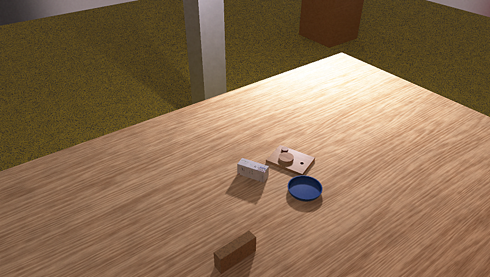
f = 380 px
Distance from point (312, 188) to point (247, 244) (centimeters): 27.9 cm
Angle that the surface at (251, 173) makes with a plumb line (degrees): 0°
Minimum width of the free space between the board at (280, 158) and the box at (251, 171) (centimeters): 4.8 cm
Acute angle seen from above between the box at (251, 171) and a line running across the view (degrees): 26°
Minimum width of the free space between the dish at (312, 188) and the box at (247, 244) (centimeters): 18.4 cm
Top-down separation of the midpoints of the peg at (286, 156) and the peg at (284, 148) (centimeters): 4.1 cm
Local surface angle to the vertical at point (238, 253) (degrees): 0°
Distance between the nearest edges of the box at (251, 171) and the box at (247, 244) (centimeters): 20.9 cm
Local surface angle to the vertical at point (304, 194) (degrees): 90°
